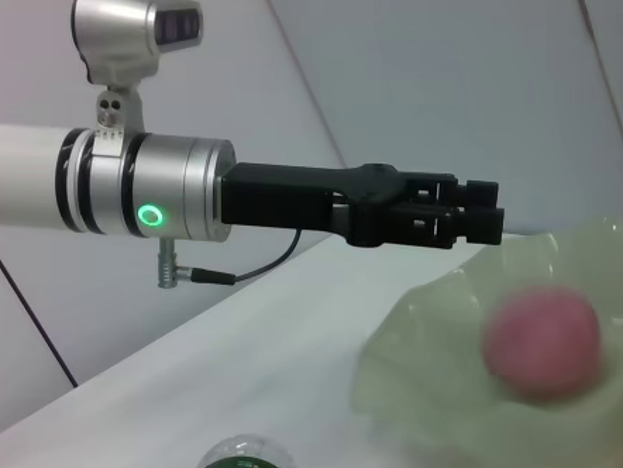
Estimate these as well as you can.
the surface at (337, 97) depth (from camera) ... 34.7 inches
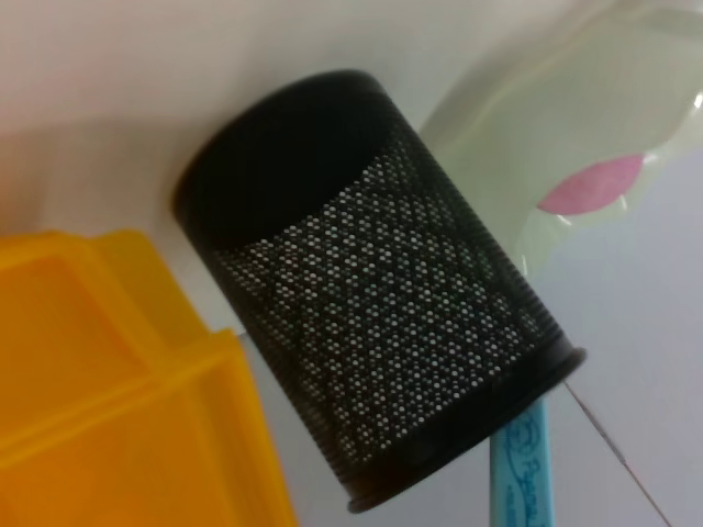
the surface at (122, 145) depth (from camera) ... 6.3 inches
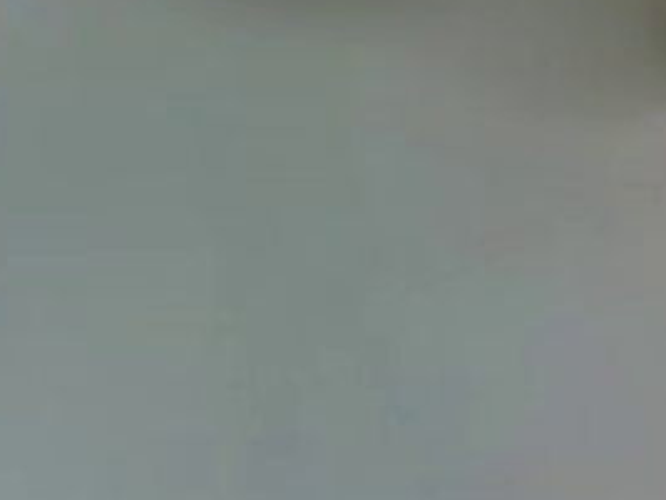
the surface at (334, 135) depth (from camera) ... 9.7 inches
